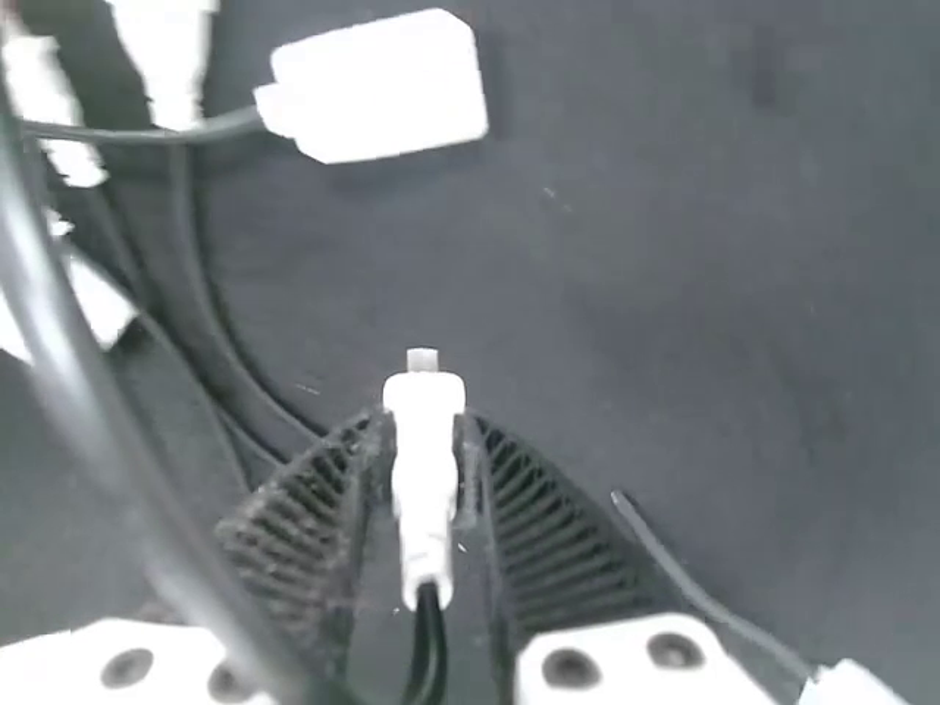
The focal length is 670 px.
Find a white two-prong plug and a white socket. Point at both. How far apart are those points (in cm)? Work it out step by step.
White two-prong plug: at (423, 457), depth ~ 12.3 cm
White socket: at (379, 87), depth ~ 18.6 cm
Difference across the image ~ 9.4 cm
Depth difference = 18.6 - 12.3 = 6.3 cm
Total distance = sqrt(difference across the image**2 + depth difference**2) = sqrt(9.4**2 + 6.3**2) = 11.3 cm
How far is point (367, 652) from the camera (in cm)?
25.7
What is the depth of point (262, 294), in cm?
21.1
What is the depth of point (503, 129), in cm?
20.1
